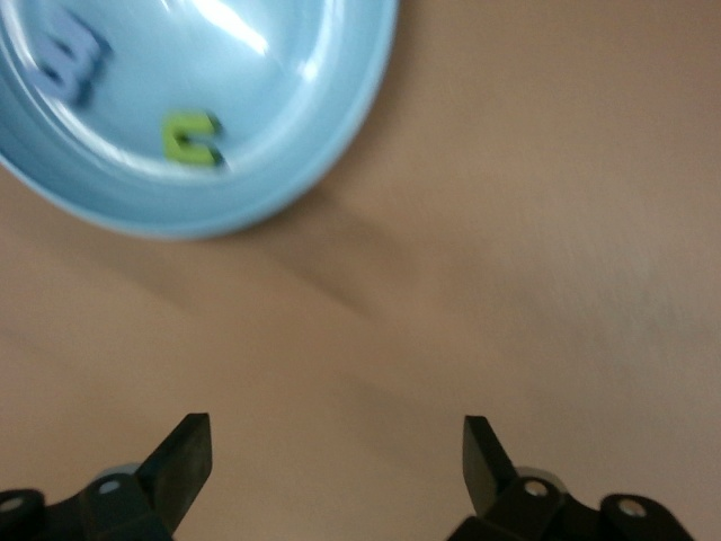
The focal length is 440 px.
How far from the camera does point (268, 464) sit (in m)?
0.26

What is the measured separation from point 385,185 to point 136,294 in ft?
0.47

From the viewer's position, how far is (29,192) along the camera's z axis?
0.22 m

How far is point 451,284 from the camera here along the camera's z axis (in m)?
0.22

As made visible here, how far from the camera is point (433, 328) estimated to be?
22.6 cm

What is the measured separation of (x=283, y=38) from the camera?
0.19m

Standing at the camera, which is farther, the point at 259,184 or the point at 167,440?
the point at 259,184

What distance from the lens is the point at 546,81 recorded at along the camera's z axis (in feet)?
0.62

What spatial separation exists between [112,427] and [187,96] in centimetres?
19.7

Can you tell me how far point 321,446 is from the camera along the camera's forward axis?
0.829ft

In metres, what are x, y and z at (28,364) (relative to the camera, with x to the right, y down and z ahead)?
(-0.194, 0.052, 0.251)

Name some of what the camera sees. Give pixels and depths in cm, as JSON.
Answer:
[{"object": "blue letter", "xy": [69, 69], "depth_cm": 19.1}, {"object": "blue plate", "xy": [283, 170], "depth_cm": 19.2}]

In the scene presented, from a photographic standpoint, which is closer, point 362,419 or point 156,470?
point 156,470

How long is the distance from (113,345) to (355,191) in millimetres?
161

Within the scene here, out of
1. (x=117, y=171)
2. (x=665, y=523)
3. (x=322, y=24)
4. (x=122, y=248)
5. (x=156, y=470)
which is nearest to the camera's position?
(x=665, y=523)

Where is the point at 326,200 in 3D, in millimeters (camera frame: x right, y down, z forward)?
(-18, -36, 210)

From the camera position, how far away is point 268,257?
22.1 cm
